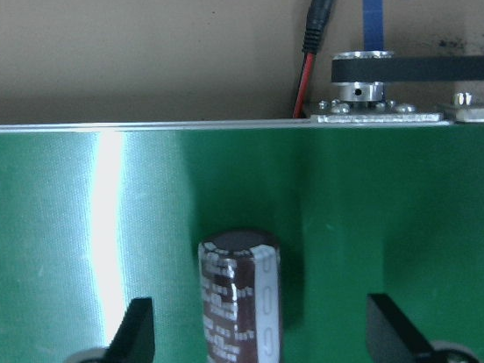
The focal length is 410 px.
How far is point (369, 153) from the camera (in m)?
0.157
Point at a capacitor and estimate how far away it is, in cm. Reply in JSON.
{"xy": [239, 259], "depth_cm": 14.6}
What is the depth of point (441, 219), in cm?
15.9
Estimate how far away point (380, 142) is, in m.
0.155
